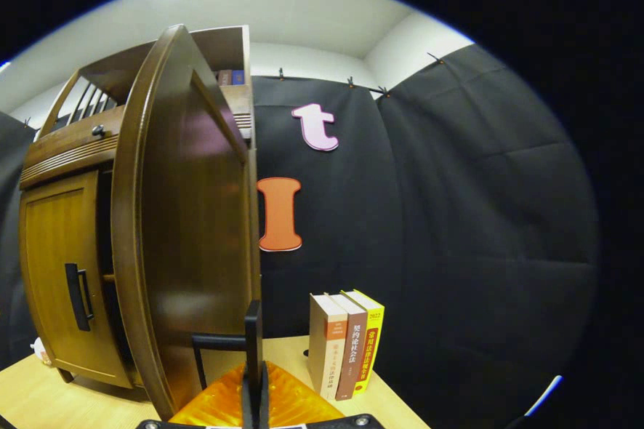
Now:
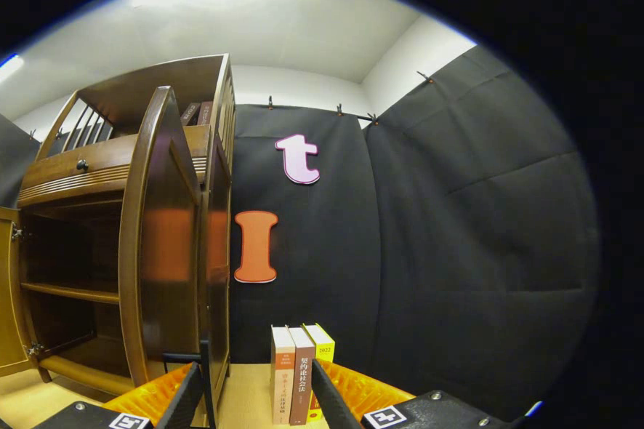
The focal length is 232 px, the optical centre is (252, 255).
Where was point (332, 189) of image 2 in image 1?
[352, 157]
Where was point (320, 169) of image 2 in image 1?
[339, 136]
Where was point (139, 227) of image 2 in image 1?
moved
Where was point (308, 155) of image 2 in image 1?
[325, 124]
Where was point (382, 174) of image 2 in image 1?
[398, 144]
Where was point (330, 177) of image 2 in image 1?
[348, 145]
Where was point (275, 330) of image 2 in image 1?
[317, 298]
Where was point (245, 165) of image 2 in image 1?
[262, 132]
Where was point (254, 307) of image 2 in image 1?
[279, 277]
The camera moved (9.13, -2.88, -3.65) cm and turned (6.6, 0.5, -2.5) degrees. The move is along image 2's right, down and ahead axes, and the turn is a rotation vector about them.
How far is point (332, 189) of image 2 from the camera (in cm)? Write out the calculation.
In image 1: (352, 157)
Lens distortion: too large to triangulate
Depth: about 96.7 cm
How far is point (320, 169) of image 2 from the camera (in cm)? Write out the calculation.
In image 1: (339, 136)
Lens distortion: too large to triangulate
Depth: about 97.5 cm
